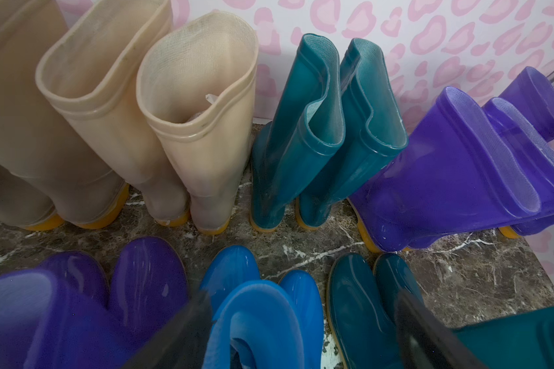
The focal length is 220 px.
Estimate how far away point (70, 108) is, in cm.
13.7
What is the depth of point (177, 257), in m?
0.328
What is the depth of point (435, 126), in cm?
29.9
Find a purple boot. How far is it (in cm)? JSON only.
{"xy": [454, 185], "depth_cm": 26.9}
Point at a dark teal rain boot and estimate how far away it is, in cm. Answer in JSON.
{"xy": [297, 142], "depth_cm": 19.8}
